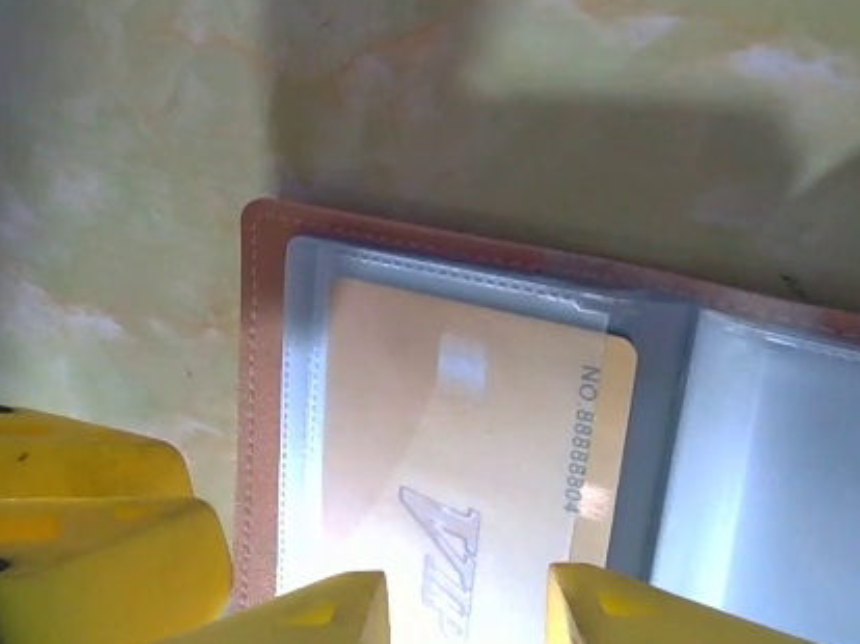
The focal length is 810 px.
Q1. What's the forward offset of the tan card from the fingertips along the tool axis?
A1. 42 mm

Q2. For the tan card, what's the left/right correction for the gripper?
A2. right: 2 mm

